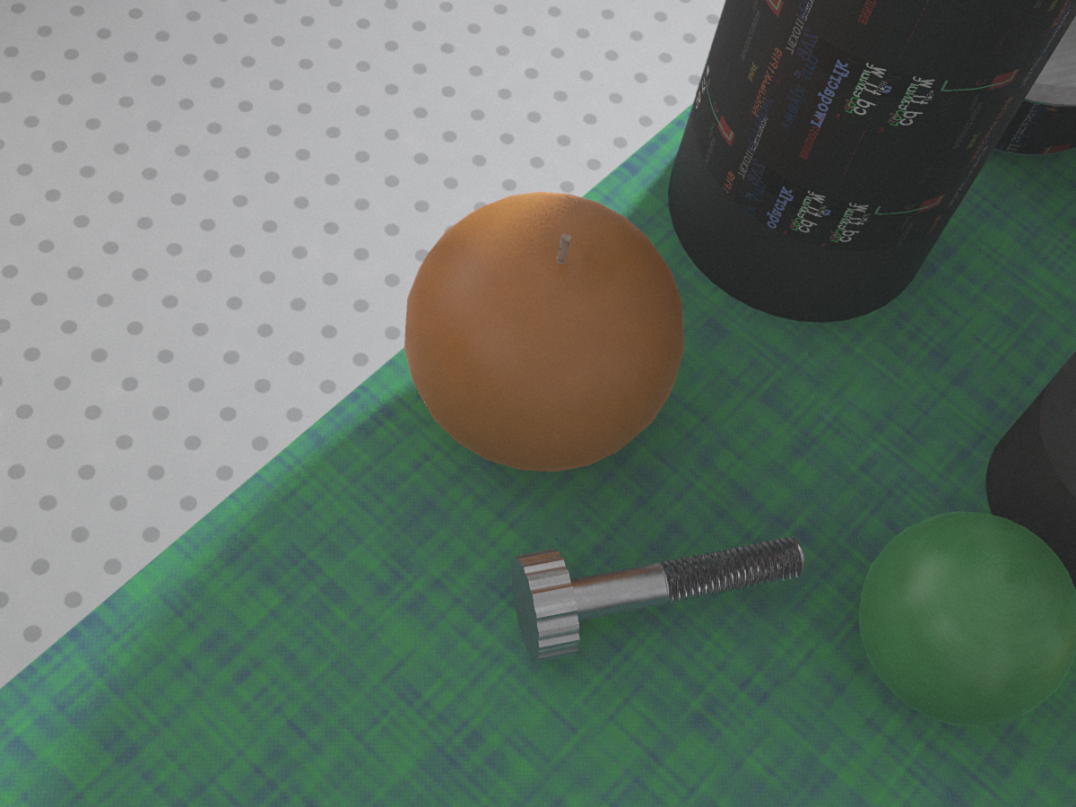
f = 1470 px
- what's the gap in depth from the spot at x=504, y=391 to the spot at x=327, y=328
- 1160 millimetres
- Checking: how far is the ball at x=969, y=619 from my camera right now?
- 366 millimetres
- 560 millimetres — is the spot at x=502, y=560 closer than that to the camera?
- yes
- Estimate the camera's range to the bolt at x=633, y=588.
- 395 millimetres
